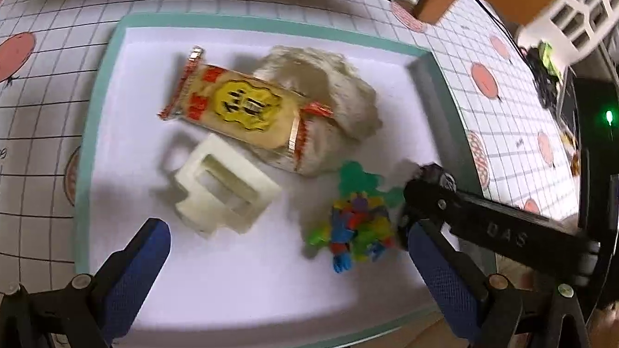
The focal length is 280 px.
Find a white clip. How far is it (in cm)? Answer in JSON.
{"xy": [224, 188], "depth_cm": 17.4}
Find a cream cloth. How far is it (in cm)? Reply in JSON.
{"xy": [335, 95], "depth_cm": 17.2}
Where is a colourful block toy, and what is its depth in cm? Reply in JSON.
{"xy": [356, 225], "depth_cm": 14.9}
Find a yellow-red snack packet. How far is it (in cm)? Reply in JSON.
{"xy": [243, 109], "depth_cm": 15.8}
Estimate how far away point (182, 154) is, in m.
0.174
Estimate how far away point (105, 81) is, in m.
0.160
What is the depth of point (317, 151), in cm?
18.0
